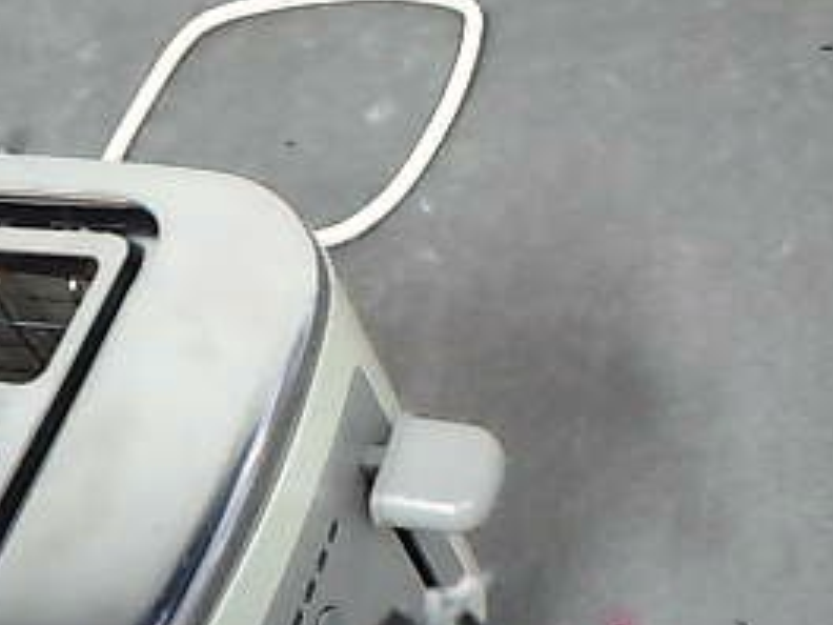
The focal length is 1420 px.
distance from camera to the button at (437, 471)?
324 millimetres
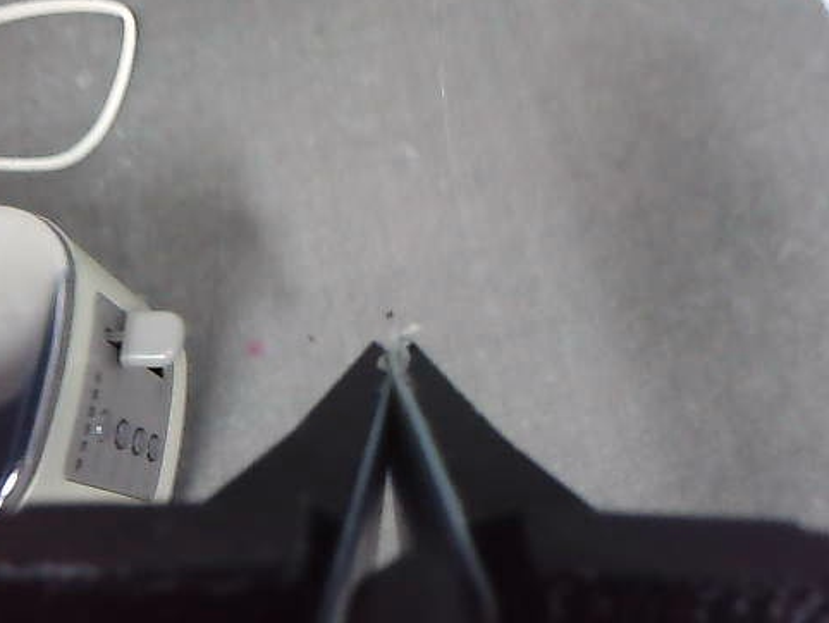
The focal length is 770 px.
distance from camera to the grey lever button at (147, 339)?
367 millimetres
